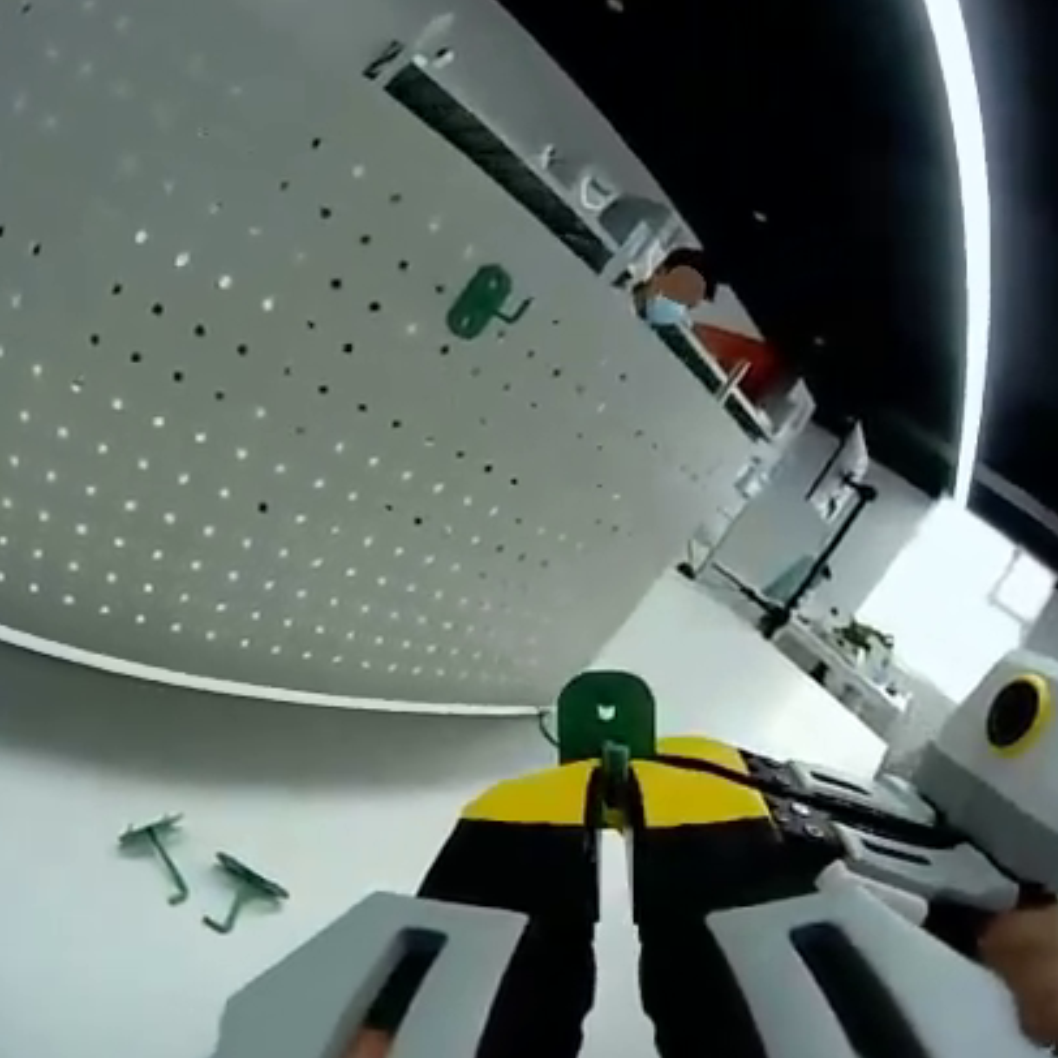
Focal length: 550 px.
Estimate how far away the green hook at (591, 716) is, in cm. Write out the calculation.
Physical size ~ 2.5 cm
Edge pixels: (556, 716), (655, 716)
Size in pixels = 655 - 556 = 99 px
Distance = focal length * physical size / size in pixels = 550 * 2.5 / 99 = 13.9 cm
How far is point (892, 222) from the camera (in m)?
2.449
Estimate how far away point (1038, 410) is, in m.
2.900
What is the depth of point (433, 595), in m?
0.388
